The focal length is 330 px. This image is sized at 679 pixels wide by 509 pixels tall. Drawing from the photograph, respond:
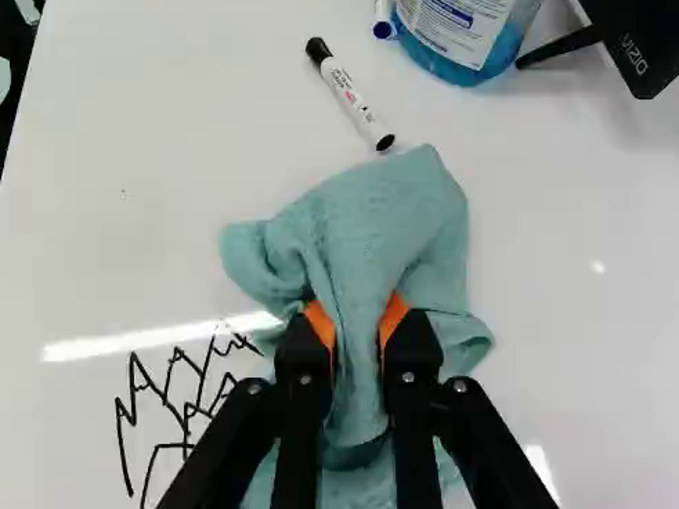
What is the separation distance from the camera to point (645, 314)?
0.21 m

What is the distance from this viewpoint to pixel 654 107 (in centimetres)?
26.3

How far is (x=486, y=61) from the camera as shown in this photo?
243 millimetres

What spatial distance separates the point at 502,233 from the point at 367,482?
0.574ft

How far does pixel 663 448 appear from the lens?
18.0 cm

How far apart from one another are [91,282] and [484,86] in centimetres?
33.2

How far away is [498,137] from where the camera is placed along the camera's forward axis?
0.26 m

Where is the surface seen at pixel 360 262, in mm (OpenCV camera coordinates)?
(9, 3, 133)

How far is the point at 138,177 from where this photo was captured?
0.25 meters

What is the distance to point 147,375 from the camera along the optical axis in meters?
0.20

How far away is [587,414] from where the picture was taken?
7.41 inches

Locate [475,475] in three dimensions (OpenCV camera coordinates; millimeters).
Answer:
(44, 71, 106)

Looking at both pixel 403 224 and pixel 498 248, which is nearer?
pixel 403 224

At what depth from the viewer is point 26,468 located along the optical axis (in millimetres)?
188

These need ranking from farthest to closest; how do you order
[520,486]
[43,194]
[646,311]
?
1. [43,194]
2. [646,311]
3. [520,486]

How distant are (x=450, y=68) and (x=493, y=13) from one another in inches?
2.08

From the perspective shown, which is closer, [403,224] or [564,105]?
[403,224]

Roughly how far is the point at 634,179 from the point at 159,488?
14.81 inches

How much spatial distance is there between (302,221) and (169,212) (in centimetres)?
13.9

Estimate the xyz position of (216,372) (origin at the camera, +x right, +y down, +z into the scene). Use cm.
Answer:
(-7.3, 7.0, 20.2)

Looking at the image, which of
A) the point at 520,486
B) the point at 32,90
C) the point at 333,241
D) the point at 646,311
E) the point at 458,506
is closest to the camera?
the point at 520,486

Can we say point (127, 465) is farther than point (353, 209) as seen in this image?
Yes

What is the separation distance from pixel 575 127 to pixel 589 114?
2.1 cm
